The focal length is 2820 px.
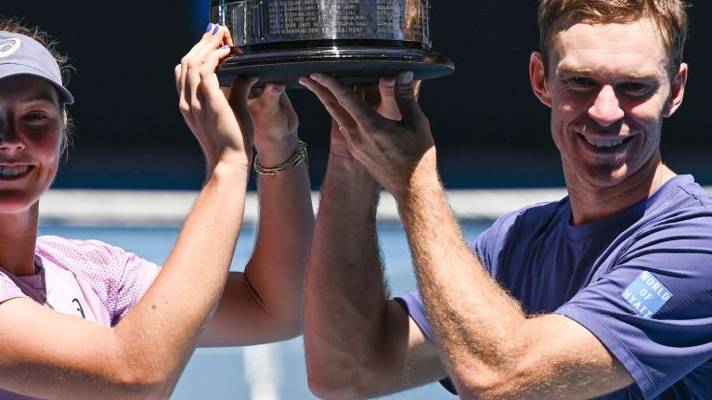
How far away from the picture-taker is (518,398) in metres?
4.86

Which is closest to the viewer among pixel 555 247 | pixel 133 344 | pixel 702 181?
pixel 133 344

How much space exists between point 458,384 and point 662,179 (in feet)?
2.47

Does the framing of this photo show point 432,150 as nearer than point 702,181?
Yes

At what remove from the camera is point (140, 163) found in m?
25.1

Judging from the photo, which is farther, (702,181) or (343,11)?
(702,181)

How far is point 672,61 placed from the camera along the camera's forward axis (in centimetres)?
534

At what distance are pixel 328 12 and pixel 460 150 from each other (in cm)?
1998

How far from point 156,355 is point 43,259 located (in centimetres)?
101

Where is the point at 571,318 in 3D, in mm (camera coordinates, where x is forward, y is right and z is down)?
(4968, 379, 209)

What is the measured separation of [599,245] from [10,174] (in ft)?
3.71

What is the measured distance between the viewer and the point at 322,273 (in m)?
5.64

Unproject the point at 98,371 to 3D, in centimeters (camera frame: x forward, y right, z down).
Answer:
(472, -43, 29)

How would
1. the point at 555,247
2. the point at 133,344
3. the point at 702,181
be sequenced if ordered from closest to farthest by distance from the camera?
the point at 133,344
the point at 555,247
the point at 702,181

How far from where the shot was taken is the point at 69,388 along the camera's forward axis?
4.72 m

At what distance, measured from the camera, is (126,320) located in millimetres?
4766

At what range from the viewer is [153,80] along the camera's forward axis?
24611mm

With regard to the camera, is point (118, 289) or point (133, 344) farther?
point (118, 289)

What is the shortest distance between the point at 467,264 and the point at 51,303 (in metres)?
0.86

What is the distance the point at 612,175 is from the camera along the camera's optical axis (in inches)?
208

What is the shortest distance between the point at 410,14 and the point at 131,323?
999mm

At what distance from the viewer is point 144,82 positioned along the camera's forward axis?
24595 mm

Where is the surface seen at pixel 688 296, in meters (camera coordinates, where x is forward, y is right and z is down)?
(4.97, 0.59, 0.17)
